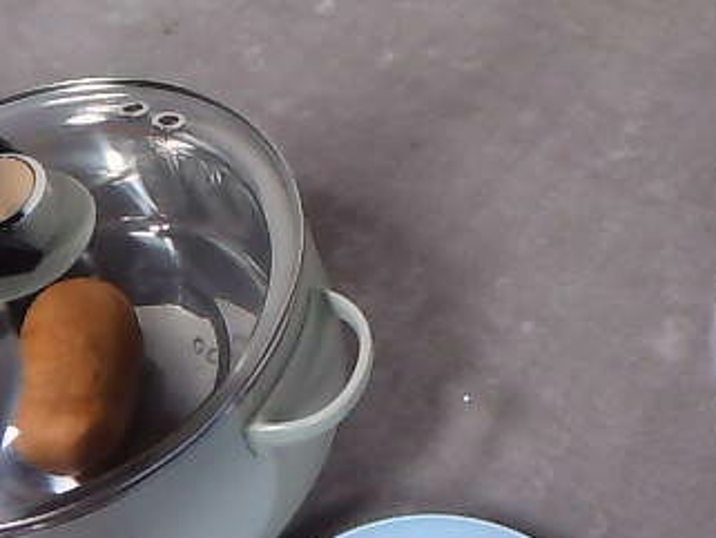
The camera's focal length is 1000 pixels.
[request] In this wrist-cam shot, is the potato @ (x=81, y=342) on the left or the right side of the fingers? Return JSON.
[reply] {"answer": "left"}
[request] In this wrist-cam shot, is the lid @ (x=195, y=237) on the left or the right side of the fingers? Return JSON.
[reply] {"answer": "left"}
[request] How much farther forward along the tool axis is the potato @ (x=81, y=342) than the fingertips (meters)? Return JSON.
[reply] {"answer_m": 0.275}
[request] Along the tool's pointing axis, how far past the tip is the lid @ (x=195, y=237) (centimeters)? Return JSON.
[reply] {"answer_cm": 36.6}
